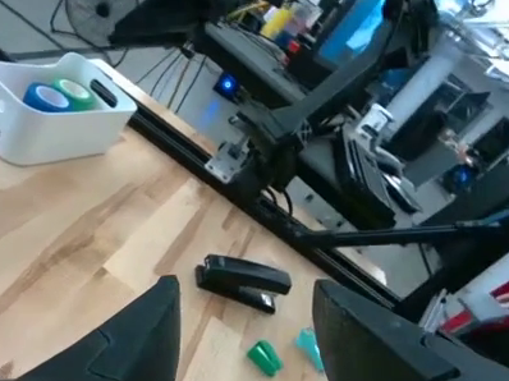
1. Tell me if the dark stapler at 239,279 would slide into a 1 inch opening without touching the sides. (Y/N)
N.
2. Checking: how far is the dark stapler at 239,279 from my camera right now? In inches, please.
21.8 inches.
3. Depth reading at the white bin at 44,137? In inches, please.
19.9 inches.
